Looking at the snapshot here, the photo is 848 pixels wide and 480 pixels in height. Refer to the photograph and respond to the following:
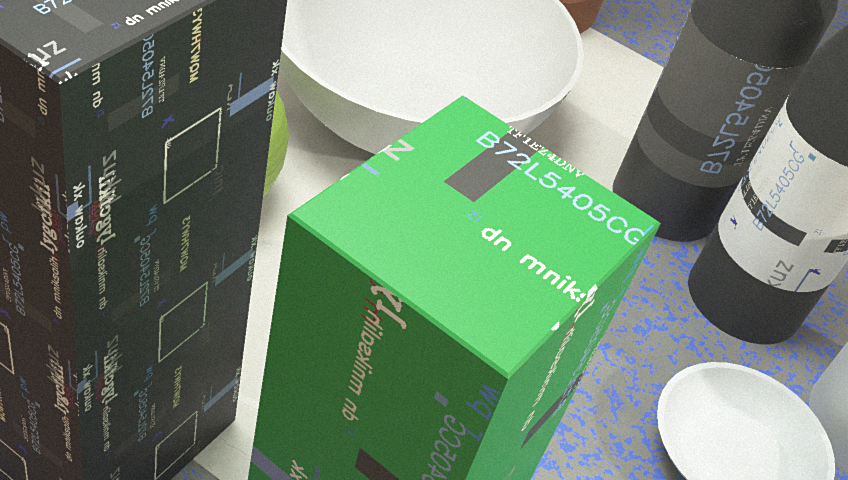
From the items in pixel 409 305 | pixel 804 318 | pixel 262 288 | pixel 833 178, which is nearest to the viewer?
pixel 409 305

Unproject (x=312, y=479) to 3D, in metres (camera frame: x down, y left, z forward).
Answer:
(0.070, 0.033, 0.314)

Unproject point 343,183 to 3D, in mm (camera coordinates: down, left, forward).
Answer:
(-14, 20, 266)

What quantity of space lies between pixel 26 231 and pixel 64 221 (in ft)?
0.07

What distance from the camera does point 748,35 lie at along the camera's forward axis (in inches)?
18.57

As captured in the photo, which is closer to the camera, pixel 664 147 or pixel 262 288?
pixel 262 288

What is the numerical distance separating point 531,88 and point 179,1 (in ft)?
1.14

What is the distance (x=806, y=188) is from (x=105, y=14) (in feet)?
1.04

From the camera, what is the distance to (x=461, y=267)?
254 mm

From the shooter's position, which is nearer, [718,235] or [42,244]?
[42,244]

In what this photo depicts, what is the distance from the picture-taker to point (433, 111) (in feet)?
1.94

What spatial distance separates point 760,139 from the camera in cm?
52.0

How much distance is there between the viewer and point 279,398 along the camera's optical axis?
0.30 meters

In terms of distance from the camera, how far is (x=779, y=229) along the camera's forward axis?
1.563 feet

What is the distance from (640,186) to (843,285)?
0.12 m

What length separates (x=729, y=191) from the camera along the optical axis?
543 millimetres

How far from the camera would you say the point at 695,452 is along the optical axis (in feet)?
1.53

